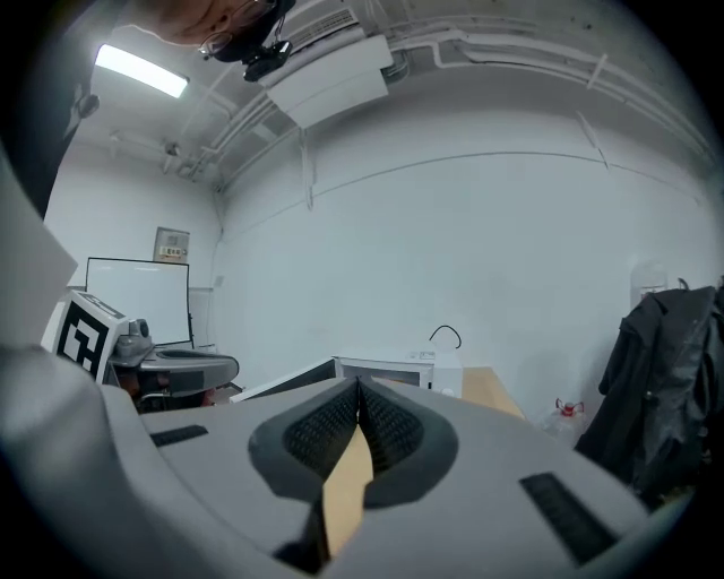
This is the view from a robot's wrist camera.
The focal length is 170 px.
(1) Give me the range from the camera to pixel (278,236). A rough figure will do.
Solution: 142 cm
(2) Give me the range from the camera to the microwave at (396,368). A rough figure will do.
Solution: 49 cm
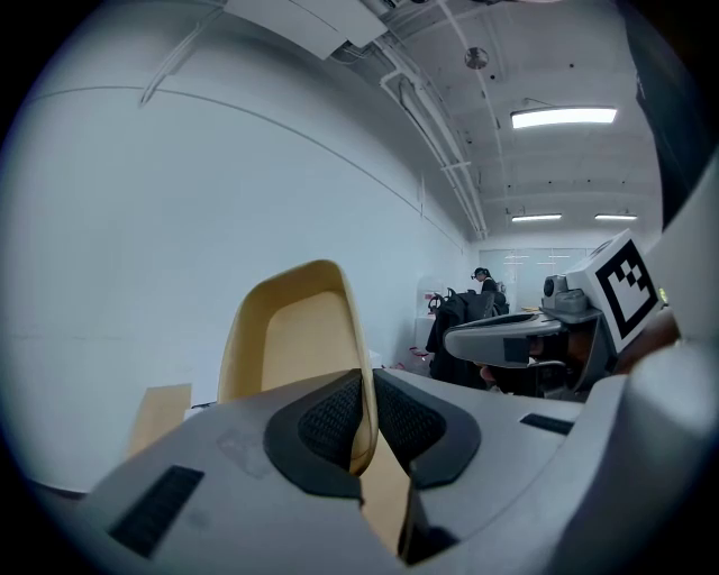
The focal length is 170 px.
(3) Give me the range from the camera to pixel (361,251). A rough figure will do.
Solution: 122 cm
(4) Give me the range from the camera to pixel (367,157). A rough figure will do.
Solution: 121 cm
